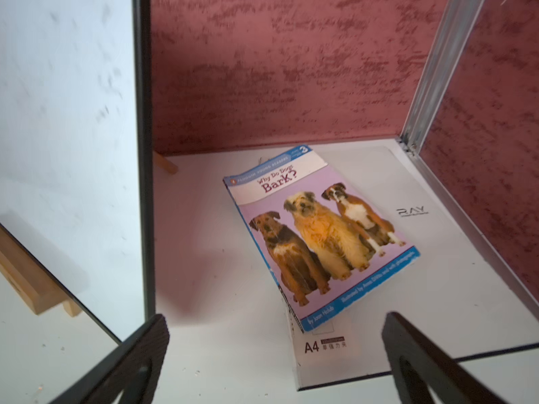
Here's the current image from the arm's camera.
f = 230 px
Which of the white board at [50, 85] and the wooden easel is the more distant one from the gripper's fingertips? wooden easel
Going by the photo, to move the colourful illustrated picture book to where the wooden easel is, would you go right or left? left
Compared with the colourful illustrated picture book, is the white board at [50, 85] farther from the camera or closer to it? closer
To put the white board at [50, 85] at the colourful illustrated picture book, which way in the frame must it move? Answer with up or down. down
